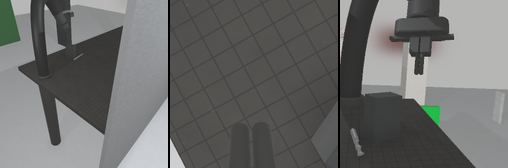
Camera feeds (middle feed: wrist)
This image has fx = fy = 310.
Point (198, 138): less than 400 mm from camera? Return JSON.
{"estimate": true}
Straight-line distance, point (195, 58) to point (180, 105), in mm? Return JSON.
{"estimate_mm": 44}
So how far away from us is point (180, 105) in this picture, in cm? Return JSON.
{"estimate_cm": 27.1}
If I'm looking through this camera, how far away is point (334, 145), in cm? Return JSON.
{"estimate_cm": 17.8}
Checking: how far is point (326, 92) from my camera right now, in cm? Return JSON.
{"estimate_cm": 26.0}
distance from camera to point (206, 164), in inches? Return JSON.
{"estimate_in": 10.5}
